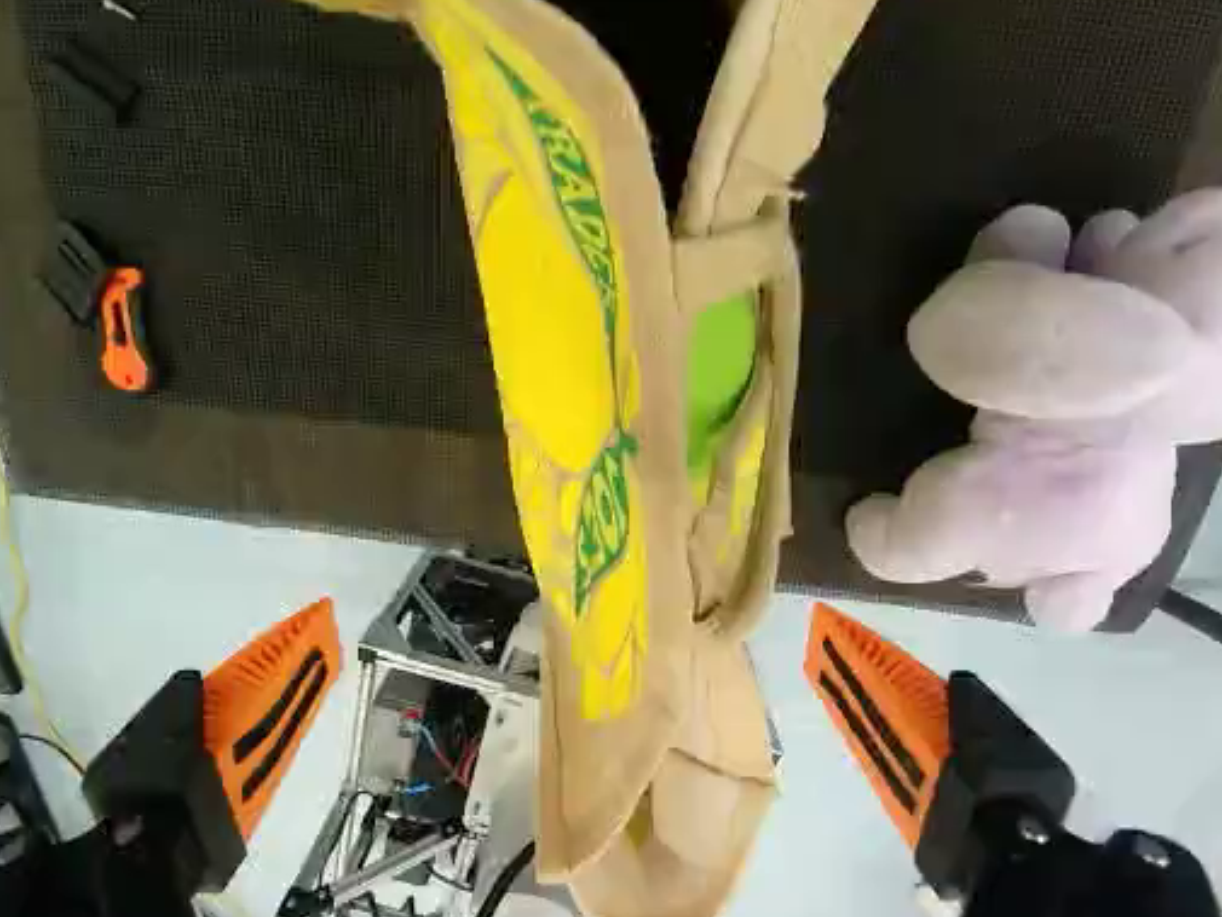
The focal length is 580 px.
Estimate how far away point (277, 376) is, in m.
0.499
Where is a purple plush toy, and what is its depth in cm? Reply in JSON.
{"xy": [1128, 339], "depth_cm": 27.5}
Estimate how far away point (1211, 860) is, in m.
1.440
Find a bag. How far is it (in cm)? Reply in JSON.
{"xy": [652, 509], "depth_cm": 21.8}
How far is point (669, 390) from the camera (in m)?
0.186
